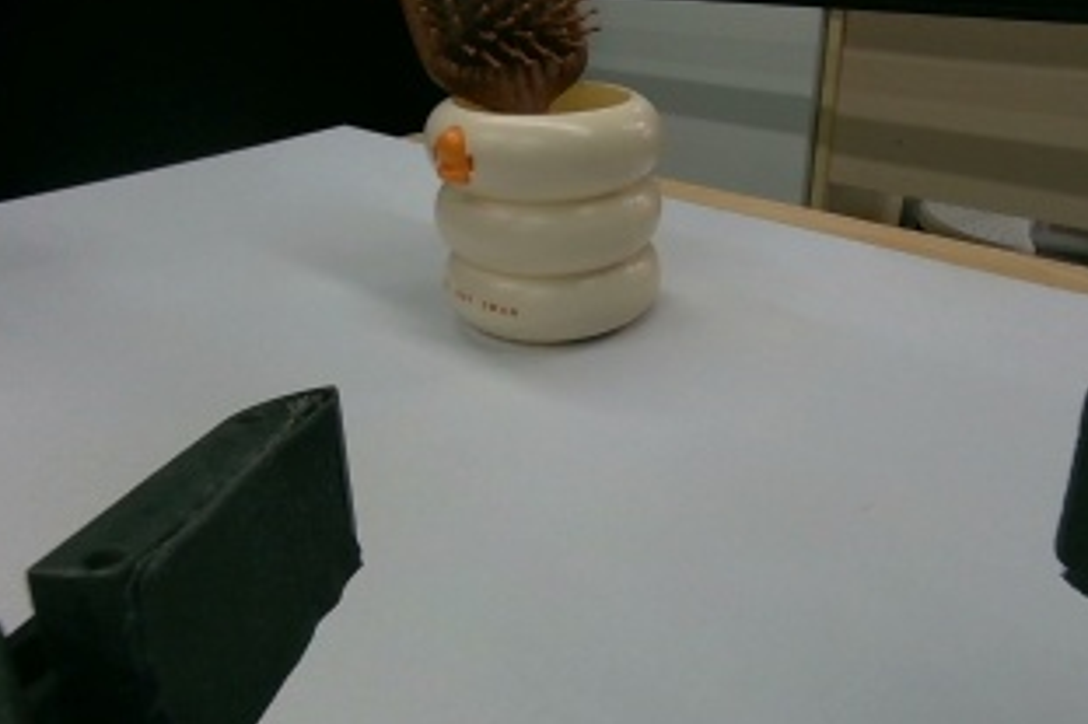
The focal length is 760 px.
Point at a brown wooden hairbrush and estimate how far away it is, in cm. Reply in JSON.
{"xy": [488, 15], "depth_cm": 31.8}
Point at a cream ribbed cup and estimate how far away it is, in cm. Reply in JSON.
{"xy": [547, 211], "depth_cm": 31.1}
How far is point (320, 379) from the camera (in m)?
0.317
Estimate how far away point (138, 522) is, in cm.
6.1
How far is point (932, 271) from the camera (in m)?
0.415
